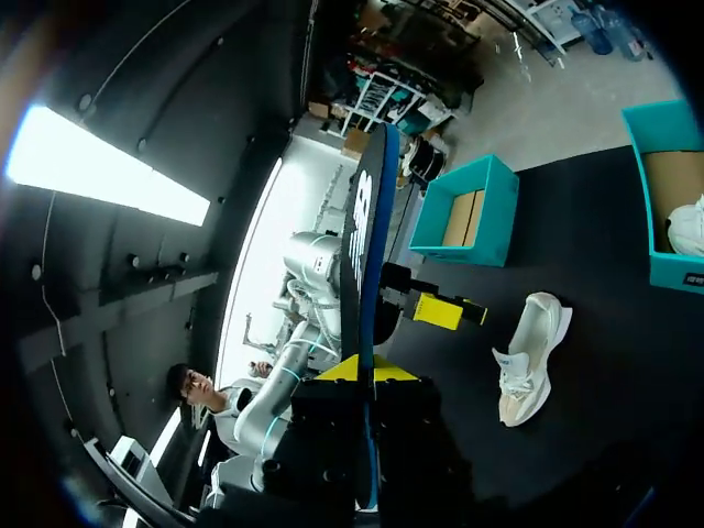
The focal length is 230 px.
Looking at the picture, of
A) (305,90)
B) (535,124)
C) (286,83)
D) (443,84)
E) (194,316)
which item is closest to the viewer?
(535,124)

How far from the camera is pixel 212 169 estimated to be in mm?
3144

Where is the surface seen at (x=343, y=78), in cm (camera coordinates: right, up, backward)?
(-33.6, 272.8, -242.9)

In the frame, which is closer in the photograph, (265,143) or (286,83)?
(286,83)

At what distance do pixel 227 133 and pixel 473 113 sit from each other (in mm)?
3923

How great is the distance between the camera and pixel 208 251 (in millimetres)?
4145

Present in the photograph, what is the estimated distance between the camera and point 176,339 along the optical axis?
345.8 centimetres

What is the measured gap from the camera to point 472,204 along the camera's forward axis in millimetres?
778

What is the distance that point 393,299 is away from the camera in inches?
10.84

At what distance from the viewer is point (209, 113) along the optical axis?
2169 mm

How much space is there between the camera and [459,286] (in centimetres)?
73.5

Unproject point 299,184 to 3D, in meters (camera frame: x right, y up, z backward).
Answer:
(-1.414, 1.812, -4.452)

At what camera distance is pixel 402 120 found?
3307 millimetres

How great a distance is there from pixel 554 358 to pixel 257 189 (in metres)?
5.166

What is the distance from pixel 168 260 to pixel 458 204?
13.088ft

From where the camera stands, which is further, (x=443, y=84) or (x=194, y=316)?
(x=194, y=316)

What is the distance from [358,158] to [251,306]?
3.663 meters

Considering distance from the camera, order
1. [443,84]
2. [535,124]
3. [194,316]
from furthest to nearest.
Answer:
[194,316]
[443,84]
[535,124]

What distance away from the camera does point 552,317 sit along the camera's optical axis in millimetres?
317

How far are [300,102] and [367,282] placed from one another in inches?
215.72

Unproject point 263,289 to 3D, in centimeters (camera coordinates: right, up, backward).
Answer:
(-218.1, -39.6, -450.3)

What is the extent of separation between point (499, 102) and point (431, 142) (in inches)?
41.95

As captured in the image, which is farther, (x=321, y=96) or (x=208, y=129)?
(x=321, y=96)
